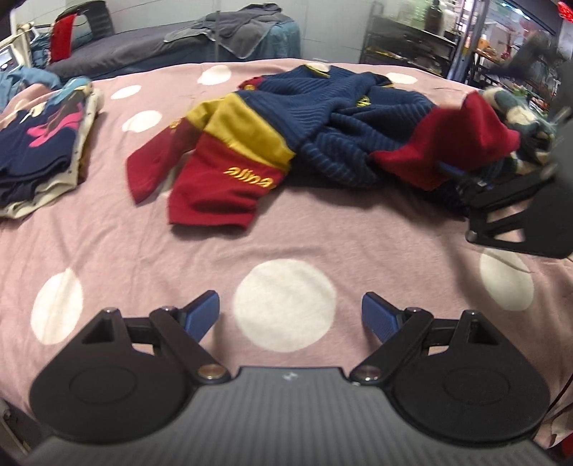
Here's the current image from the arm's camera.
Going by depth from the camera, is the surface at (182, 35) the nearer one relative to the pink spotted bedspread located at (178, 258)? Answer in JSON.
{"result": false}
